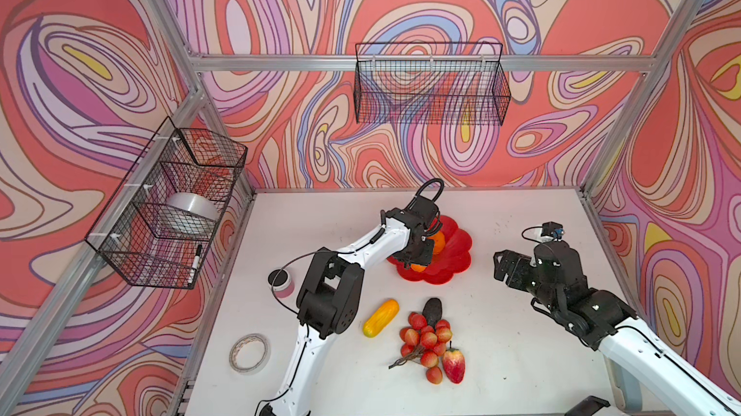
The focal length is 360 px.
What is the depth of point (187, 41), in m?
0.885
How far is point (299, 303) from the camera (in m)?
0.615
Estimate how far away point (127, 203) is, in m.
0.683
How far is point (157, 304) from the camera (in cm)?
81.5
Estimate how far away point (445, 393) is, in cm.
82.0
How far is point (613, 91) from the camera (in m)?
1.008
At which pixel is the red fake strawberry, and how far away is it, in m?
(454, 361), 0.817 m
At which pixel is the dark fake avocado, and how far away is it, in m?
(432, 310), 0.906 m
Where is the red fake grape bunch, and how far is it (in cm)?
(422, 342), 81.1 cm
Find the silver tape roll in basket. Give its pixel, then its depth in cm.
(185, 214), 71.2 cm
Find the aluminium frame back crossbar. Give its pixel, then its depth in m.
(196, 62), 0.907 m
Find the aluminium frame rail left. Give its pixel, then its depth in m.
(121, 203), 0.687 m
